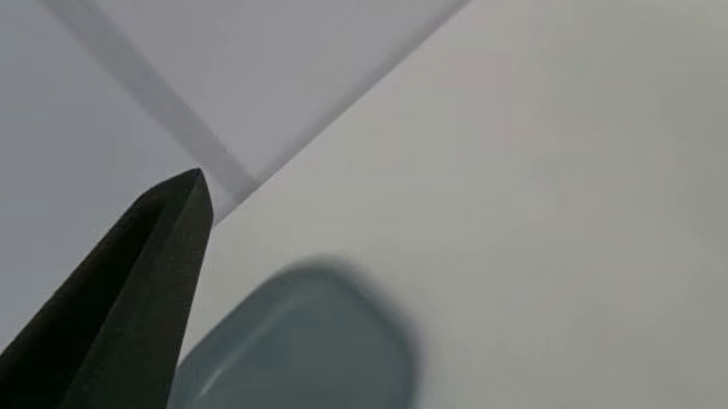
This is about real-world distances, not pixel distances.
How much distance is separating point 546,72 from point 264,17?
0.18 meters

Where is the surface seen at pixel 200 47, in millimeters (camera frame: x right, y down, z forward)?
(-96, -93, 495)

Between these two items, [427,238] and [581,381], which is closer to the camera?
[581,381]

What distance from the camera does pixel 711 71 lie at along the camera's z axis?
1.396 feet

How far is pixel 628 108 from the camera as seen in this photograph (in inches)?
17.29

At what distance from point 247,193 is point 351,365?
0.18m

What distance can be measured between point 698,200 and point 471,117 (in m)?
0.16

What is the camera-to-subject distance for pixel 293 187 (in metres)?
0.54

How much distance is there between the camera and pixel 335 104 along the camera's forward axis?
562 mm

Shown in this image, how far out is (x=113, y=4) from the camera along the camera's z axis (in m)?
0.46

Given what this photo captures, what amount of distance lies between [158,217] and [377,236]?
36.6 cm

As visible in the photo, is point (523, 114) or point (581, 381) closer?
point (581, 381)

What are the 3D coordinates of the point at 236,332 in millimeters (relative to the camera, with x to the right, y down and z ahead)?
(-70, 72, 460)

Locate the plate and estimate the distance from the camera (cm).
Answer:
[288, 398], 43.0 cm

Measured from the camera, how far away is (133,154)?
1.662ft

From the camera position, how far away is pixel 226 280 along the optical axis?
515mm

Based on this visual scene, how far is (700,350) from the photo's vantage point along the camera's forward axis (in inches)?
13.22

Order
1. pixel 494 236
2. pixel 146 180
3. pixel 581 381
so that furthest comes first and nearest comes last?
pixel 146 180 → pixel 494 236 → pixel 581 381
